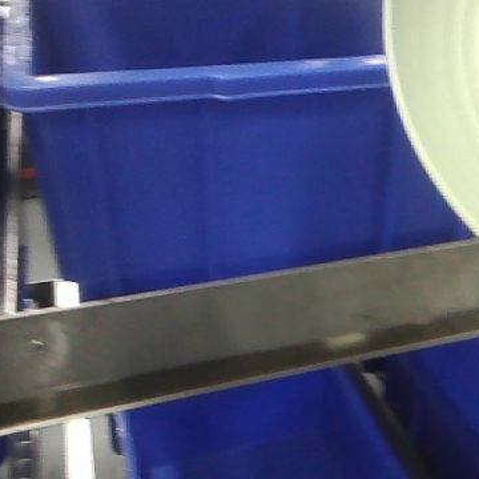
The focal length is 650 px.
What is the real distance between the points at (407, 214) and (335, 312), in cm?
9.4
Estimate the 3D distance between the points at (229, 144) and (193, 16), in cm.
45.7
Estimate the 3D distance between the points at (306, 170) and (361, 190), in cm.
4.7
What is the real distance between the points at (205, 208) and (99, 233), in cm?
7.1
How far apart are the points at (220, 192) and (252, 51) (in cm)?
47.6
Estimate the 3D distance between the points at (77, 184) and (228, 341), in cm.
15.9
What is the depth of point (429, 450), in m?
0.99
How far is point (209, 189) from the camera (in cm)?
43.2
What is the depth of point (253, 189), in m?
0.45
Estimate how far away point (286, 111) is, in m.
0.42
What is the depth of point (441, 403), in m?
0.90
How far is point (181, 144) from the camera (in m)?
0.41
